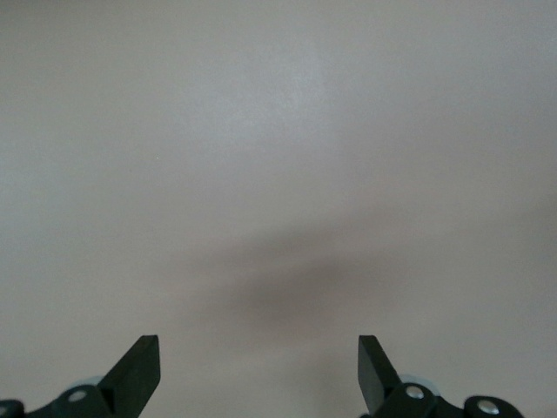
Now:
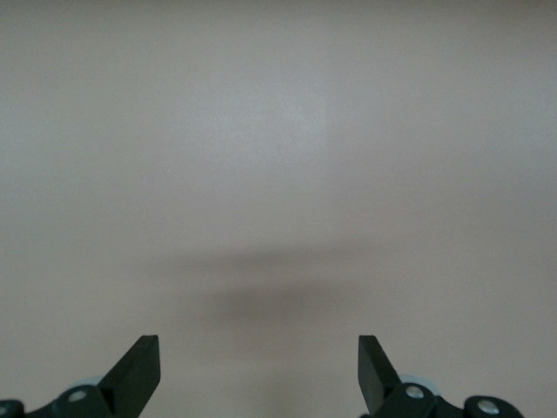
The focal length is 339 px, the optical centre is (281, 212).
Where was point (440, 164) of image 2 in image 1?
[461, 86]
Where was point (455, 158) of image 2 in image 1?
[478, 75]
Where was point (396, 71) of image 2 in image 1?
out of view
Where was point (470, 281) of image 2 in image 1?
[519, 215]
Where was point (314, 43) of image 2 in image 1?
out of view
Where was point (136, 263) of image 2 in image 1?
[145, 265]
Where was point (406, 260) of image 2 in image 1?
[440, 206]
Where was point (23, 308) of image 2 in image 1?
[42, 333]
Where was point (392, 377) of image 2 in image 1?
on the gripper
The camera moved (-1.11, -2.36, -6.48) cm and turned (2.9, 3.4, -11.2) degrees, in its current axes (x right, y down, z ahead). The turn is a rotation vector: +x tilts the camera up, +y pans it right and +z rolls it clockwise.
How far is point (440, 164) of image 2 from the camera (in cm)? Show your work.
Same point in image 1: (461, 86)
Lens distortion: small
With the camera's turn undone = (461, 86) rotated by (-2.9, -3.4, 11.2) degrees = (452, 142)
Parallax in y = 142 - 164 = -22 px
Pixels from centre = 142 - 212 = -70 px
Depth = (focal length * move down - pixels from centre * move ahead) / parallax = (339 * (-2.36) - (-70) * (-6.48)) / (-22) = (-800.04 - 453.6) / (-22) = -1253.64 / (-22) = 57.0 cm
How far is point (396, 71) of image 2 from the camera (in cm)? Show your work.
Same point in image 1: out of view, so can't triangulate
Depth ≈ 55.7 cm
